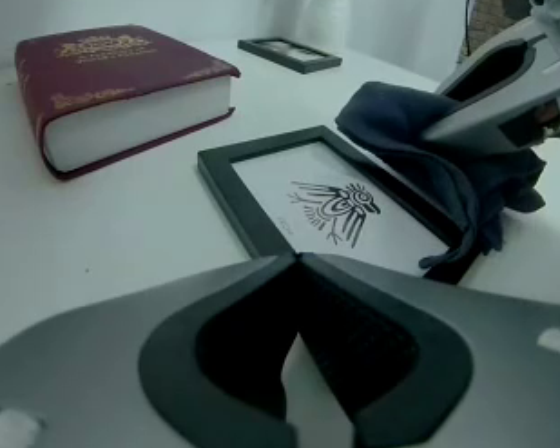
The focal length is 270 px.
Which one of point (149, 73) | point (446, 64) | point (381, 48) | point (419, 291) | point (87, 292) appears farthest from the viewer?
point (446, 64)

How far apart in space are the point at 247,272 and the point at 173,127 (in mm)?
145

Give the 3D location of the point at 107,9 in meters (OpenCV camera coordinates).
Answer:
(-0.255, -0.279, 0.269)

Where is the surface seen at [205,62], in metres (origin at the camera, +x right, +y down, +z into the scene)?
(-0.067, -0.134, 0.202)

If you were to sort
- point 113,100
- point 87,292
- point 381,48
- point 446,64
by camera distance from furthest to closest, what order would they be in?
point 446,64 → point 381,48 → point 113,100 → point 87,292

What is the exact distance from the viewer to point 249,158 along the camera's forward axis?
0.598 ft

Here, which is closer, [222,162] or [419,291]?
[419,291]

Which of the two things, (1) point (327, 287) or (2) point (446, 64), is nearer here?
(1) point (327, 287)

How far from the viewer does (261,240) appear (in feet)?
0.460

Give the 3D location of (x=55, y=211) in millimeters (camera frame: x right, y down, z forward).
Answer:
(-127, 2, 136)

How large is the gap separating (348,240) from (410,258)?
0.116ft

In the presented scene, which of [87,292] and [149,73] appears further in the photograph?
[149,73]

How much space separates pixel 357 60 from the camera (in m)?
0.450

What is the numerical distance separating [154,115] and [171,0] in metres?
0.312

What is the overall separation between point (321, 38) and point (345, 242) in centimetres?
44.4

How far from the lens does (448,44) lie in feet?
4.188

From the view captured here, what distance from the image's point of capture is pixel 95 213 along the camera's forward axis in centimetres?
14.3

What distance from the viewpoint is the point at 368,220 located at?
161 mm

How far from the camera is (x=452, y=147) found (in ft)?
0.470

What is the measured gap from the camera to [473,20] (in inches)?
43.54

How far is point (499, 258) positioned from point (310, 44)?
47.1 cm

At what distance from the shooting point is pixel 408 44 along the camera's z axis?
1.040 m

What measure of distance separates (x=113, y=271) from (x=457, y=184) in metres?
0.190
